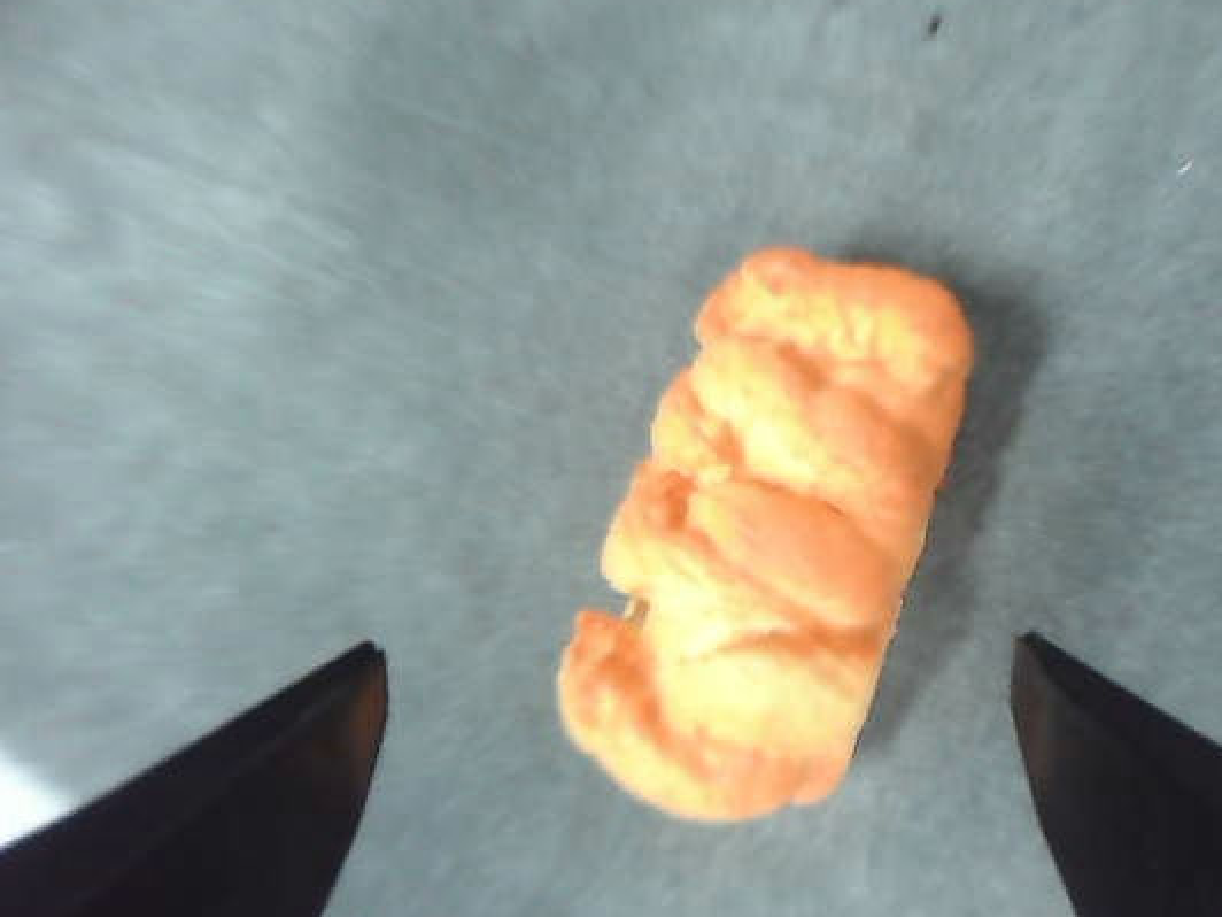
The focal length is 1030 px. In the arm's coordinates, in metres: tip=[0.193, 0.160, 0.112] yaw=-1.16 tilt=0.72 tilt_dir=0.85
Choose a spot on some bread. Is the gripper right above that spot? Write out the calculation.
Bread: at (775, 532)
Going straight down, the gripper lands at: (828, 686)
Error right in the picture ~ -0.008 m
Error up in the picture ~ 0.026 m
Picture right, in the arm's axes = (cos(yaw), sin(yaw)) = (cos(-1.16), sin(-1.16)) = (0.399, -0.917)
Picture up, in the arm's axes = (-sin(yaw), cos(yaw)) = (0.917, 0.399)
Move = error right * picture right + error up * picture up = -0.008 * (0.399, -0.917) + 0.026 * (0.917, 0.399) = (0.021, 0.018) m
Target = tip + move = (0.193, 0.160) + (0.021, 0.018) = (0.214, 0.178) m
Length of the move = sqrt(0.021**2 + 0.018**2) = 0.028 m
Lined up (within 0.02 m)? 0.028 >= 0.02, so no
